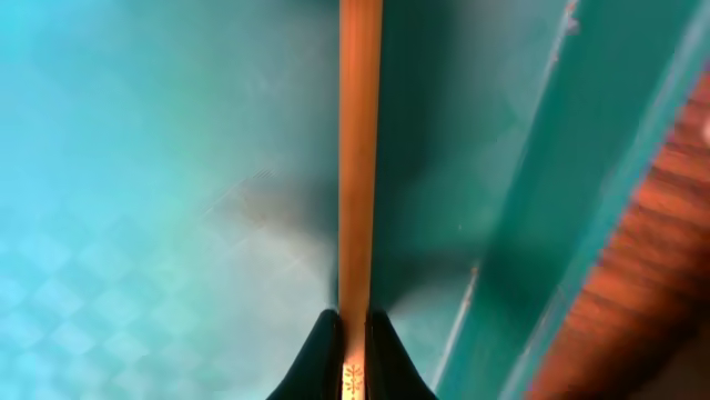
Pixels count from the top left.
Comparing the spot at pixel column 81, row 241 with the spot at pixel column 412, row 82, the nearer to the camera is the spot at pixel column 412, row 82.
Between the spot at pixel column 252, row 296 and the spot at pixel column 438, row 132, the one more in the foreground is the spot at pixel column 438, row 132.
Looking through the camera, the spot at pixel column 88, row 116 is about 81 mm away.
The camera's distance to the spot at pixel column 175, row 66 comes out to 74 mm.
Measured from the camera, the spot at pixel column 457, row 25 is 66 mm away.
